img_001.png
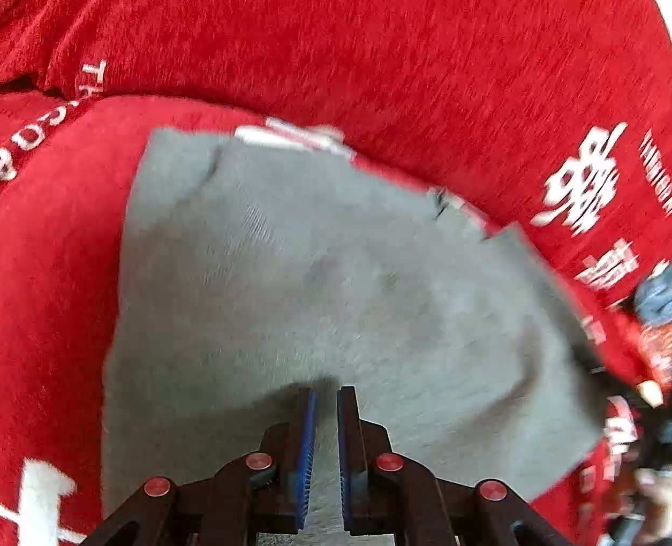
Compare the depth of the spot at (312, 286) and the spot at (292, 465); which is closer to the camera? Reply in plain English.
It looks like the spot at (292, 465) is nearer.

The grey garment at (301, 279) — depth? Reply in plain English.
Approximately 17.3 cm.

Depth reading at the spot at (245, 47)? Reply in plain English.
It's about 22.7 cm away.

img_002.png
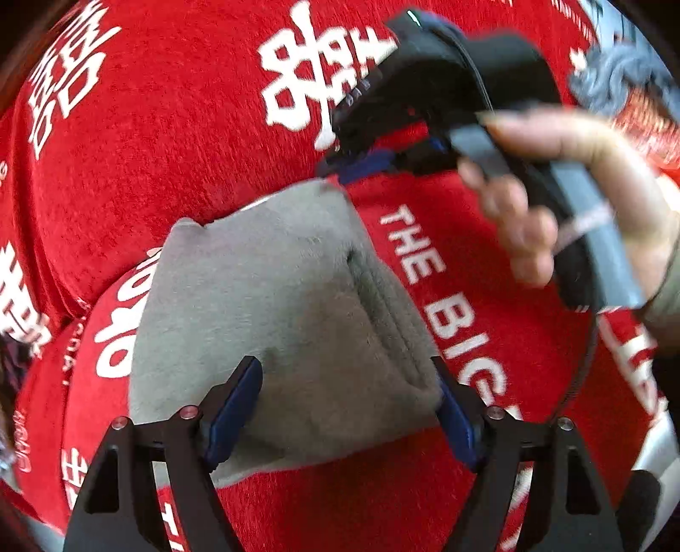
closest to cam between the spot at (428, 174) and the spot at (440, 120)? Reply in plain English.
Closer: the spot at (440, 120)

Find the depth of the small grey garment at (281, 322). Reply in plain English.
That's 15.1 cm.

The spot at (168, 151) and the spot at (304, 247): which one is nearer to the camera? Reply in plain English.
The closer one is the spot at (304, 247).

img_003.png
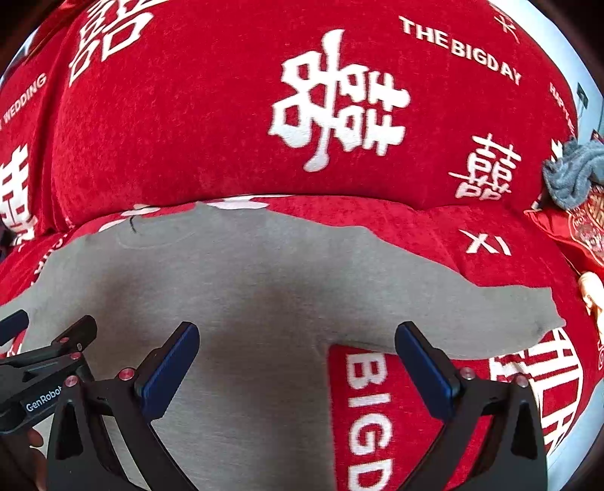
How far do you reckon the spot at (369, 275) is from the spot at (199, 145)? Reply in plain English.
My estimate is 26.7 cm.

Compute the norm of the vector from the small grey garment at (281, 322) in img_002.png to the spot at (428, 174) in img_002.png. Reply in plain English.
Roughly 14.5 cm in a straight line.

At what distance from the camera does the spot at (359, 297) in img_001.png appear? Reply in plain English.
I'd say 18.1 cm.

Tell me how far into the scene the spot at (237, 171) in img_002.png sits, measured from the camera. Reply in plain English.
It's about 26.1 cm away.

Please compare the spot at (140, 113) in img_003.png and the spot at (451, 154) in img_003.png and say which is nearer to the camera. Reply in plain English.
Going with the spot at (140, 113) in img_003.png.

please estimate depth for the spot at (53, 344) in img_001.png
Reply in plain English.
I'd estimate 10.9 cm.

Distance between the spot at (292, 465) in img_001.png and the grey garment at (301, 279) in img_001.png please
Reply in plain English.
approx 10.9 cm

